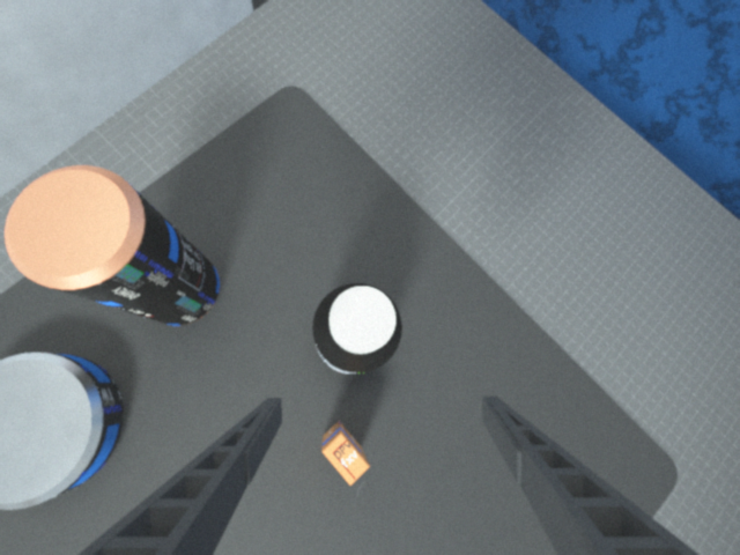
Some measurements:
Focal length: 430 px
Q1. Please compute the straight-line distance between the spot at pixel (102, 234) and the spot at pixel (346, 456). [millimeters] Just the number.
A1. 158

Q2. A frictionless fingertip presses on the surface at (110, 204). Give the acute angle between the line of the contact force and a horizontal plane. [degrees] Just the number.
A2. 90

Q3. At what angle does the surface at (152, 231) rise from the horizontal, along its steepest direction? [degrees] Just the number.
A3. 90

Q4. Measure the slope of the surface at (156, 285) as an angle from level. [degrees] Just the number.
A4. 90

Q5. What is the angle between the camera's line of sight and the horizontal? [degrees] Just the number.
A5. 76

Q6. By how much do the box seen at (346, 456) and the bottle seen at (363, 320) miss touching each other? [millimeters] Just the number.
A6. 32

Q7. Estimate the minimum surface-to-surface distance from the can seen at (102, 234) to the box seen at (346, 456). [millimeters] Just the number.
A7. 115

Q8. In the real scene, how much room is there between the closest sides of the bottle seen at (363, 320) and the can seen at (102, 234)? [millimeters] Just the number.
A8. 73

